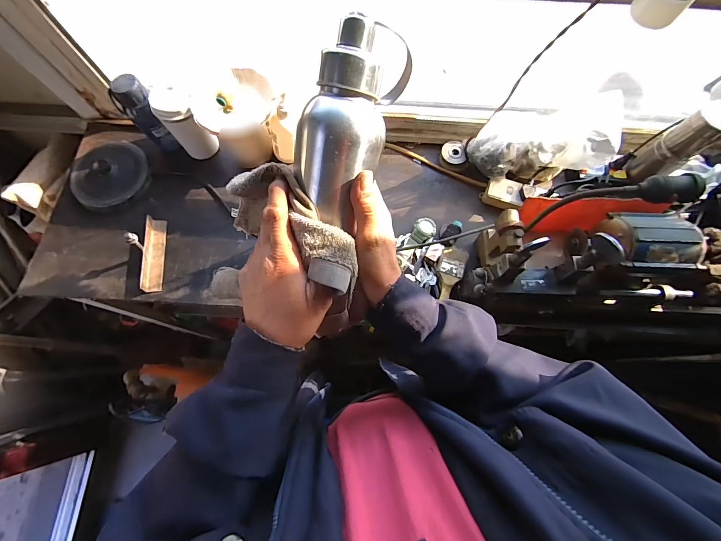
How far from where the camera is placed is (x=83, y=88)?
60.6 centimetres

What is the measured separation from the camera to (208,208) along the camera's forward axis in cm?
66.0

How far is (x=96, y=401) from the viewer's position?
3.440 feet

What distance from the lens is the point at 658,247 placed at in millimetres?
449

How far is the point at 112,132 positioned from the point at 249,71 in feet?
1.128

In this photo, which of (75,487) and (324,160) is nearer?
(324,160)

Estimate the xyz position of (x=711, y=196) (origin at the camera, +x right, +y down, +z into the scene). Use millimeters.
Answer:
(606, -128, 562)

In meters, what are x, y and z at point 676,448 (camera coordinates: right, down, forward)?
(0.216, 0.122, 0.223)

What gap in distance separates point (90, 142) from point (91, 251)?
0.238 metres

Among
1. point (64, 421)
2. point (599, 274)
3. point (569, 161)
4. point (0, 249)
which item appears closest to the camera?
point (599, 274)

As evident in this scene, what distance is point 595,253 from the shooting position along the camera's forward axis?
442 mm

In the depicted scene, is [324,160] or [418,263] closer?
[324,160]

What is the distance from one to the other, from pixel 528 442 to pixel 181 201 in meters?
0.684

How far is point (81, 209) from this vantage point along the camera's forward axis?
1.984 feet

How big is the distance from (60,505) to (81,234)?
956mm

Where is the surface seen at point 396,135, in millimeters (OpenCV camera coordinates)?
(74, -278, 668)

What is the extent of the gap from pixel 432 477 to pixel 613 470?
0.118 m

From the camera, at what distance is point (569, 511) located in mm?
190

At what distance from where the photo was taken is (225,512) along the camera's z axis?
0.869ft

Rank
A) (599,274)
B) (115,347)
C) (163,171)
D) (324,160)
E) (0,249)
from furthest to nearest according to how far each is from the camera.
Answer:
(115,347) > (0,249) > (163,171) > (599,274) > (324,160)

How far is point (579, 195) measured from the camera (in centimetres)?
46.0

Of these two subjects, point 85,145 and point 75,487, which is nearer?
point 85,145

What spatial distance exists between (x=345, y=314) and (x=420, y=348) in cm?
8.2
